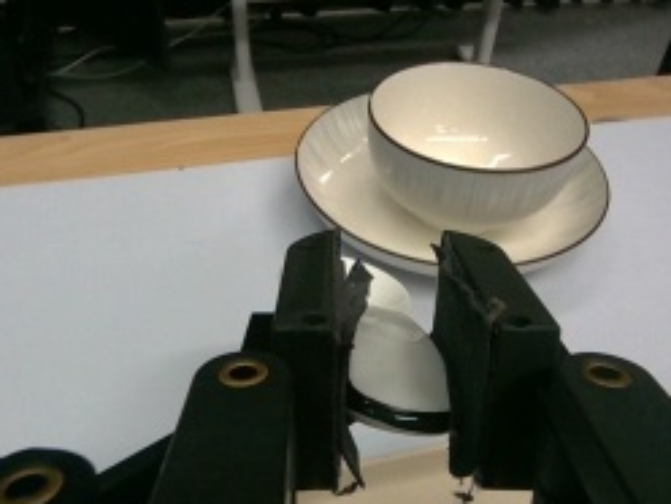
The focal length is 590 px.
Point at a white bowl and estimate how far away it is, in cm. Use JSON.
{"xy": [477, 131], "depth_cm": 35.7}
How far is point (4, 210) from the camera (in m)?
0.349
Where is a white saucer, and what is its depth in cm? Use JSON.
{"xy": [556, 231], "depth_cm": 32.2}
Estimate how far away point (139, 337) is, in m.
0.284
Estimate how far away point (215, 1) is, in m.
2.028
